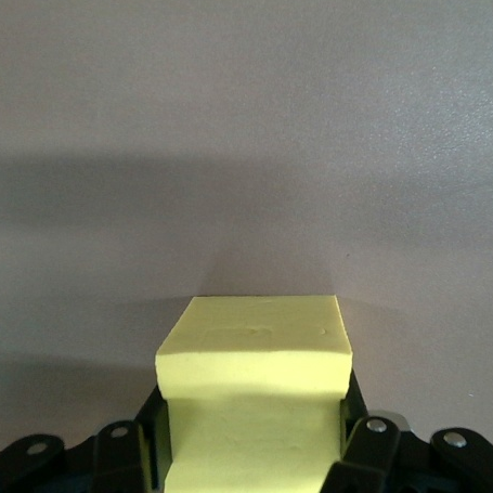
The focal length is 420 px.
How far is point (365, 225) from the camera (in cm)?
17.9
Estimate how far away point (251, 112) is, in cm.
17.1
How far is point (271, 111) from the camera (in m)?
0.171
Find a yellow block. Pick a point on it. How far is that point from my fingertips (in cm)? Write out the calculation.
Where the fingertips would meet: at (258, 387), depth: about 16.4 cm
Yellow block: at (254, 368), depth: about 12.7 cm
Forward = object depth - fingertip depth = 12.7 - 16.4 = -3.7 cm
Right of the fingertips: about 0.1 cm
Down from the fingertips: about -1.9 cm
Straight-line distance = sqrt(forward^2 + right^2 + down^2) = sqrt((-3.7)^2 + 0.1^2 + (-1.9)^2) = 4.2 cm
